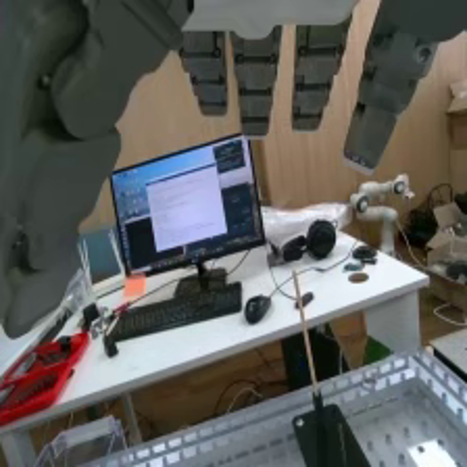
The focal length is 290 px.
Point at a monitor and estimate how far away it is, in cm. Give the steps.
Location: (188, 203)
Edge pixels: (117, 225), (254, 190)
Apparent size = sqrt((254 - 117)^2 + (225 - 190)^2) = 141 px
Actual size ≈ 51.9 cm
Depth = focal length * actual size / apparent size = 290 * 51.9 / 141 = 106.7 cm
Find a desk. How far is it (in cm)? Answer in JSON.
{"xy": [249, 334], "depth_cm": 74.5}
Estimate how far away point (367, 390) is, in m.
0.421
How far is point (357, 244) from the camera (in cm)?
105.4
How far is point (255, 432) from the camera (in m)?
0.407
